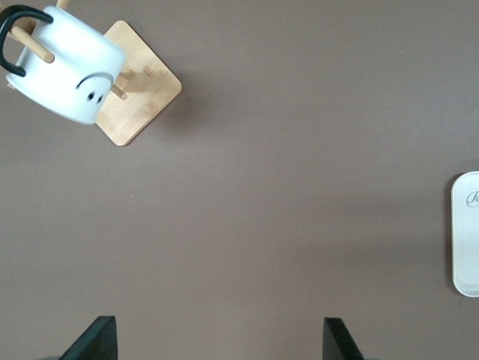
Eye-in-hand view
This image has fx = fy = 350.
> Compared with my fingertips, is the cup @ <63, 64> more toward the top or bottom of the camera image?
Top
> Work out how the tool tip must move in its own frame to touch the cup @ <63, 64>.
Left: 15.8 cm / up: 17.8 cm / forward: 17.9 cm
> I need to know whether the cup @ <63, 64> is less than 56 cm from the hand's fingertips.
Yes
